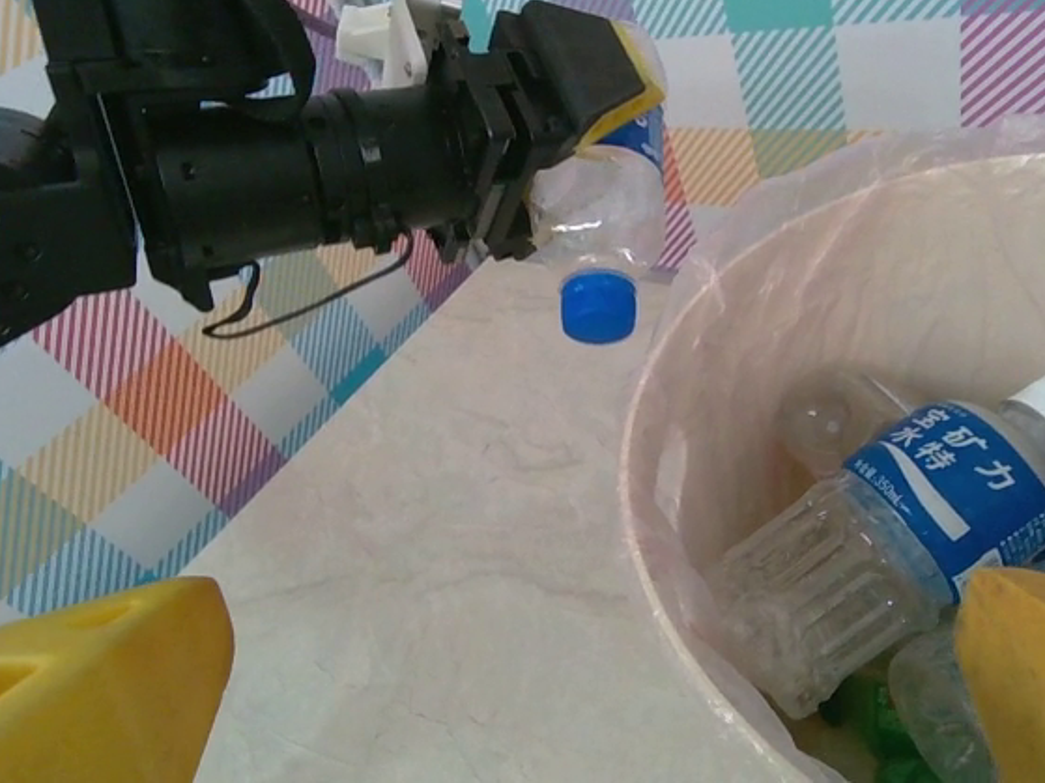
Does a 2.5 inches opening suffice to grasp the blue cap across its width? Return a boolean.
=> true
Please estimate how far the blue cap near column 599, row 298 lies from the beige bin near column 959, row 264. No need to be exact.
=> 7 inches
From the camera, how far is the beige bin? No need to be exact.
=> 13 inches
Please report the distance between the lens and the blue cap. No need to be exact.
=> 11 inches
